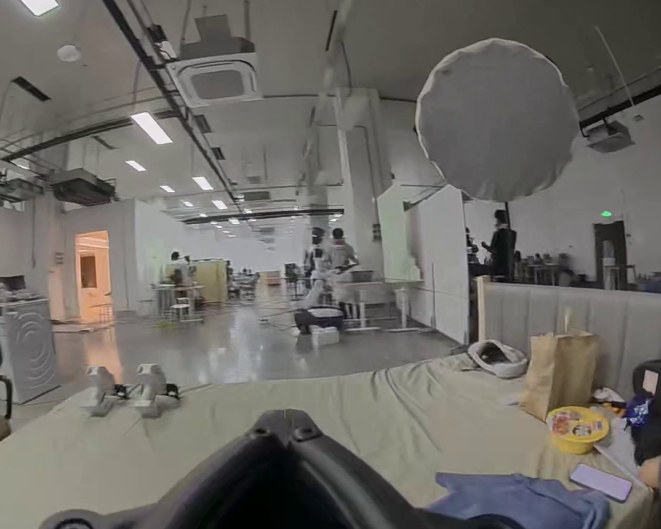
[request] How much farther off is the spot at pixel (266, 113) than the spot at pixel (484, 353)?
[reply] Approximately 5.61 meters.
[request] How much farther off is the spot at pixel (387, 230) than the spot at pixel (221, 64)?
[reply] Approximately 2.28 meters.
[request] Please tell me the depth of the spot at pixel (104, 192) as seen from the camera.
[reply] Approximately 5.63 meters.
